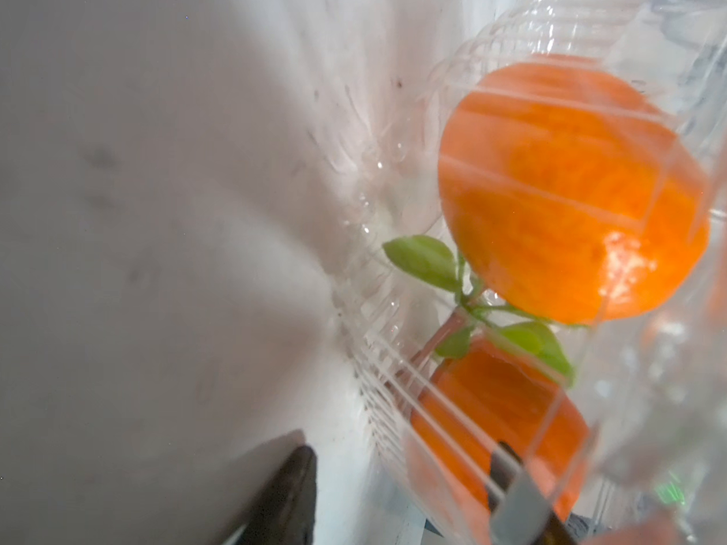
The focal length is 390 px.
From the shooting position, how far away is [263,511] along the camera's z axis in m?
0.077

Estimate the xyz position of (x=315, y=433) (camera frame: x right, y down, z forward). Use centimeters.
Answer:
(-1.2, 3.8, 10.5)

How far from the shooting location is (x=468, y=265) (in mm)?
104

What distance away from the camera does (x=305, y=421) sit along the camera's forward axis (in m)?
0.097

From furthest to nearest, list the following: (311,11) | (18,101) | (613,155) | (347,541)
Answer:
(347,541) → (613,155) → (311,11) → (18,101)

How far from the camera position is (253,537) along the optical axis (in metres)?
0.072

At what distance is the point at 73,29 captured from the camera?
0.033 m

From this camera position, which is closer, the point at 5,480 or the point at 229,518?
the point at 5,480

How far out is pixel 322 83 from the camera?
0.217 ft

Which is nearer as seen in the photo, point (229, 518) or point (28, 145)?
point (28, 145)

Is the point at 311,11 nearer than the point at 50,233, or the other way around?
the point at 50,233

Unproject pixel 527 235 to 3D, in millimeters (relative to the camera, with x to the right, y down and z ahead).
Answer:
(40, -9, 90)

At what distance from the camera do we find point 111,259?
41 mm

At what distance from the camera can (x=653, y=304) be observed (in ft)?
0.295

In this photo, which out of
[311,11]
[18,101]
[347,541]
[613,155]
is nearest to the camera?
[18,101]

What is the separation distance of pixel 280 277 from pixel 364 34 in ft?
0.156

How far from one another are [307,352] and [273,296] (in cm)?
2.3

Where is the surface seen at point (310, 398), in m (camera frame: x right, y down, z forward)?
(-0.012, 0.028, 0.097)

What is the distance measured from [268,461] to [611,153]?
0.322 ft

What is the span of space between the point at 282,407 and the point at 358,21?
73mm

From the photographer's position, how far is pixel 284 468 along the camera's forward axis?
0.090 metres

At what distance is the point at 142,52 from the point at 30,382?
0.030 metres
